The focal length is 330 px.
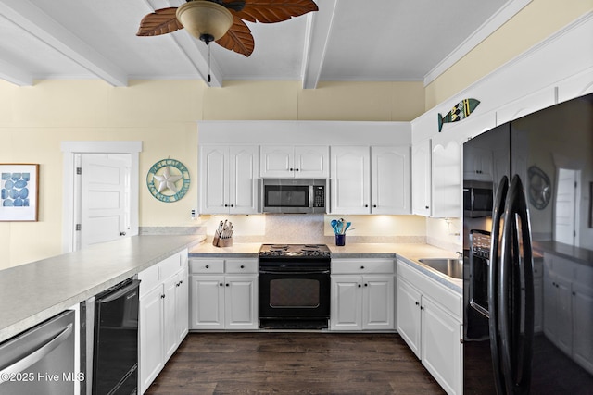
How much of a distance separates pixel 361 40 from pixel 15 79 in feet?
12.2

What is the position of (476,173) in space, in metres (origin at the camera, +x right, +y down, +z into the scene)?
(0.71, -0.09, 1.29)

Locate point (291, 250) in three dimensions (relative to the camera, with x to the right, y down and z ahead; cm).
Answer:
(-5, 56, 346)

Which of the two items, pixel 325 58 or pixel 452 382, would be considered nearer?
pixel 452 382

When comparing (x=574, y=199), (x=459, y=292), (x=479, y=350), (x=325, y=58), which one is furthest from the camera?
(x=325, y=58)

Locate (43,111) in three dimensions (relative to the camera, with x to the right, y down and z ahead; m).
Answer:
(-2.94, -1.00, 3.79)

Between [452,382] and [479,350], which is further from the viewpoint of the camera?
[452,382]

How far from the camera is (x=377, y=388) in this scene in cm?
239

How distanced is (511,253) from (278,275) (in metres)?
2.49

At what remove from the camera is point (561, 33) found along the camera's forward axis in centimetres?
160

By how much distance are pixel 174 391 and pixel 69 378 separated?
3.54ft

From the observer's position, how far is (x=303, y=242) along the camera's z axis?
3895 mm

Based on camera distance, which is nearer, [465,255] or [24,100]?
[465,255]

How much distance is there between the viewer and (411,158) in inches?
142

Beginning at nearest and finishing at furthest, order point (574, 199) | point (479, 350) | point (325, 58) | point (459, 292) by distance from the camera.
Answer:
point (574, 199)
point (479, 350)
point (459, 292)
point (325, 58)

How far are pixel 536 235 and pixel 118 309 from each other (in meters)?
1.93

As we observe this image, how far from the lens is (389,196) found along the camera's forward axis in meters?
3.62

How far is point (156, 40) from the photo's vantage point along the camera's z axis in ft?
9.77

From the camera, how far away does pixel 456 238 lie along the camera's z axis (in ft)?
10.5

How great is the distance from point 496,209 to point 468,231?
36 cm

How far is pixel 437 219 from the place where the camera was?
3.63m

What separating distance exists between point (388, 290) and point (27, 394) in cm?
280

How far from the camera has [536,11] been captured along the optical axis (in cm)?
213
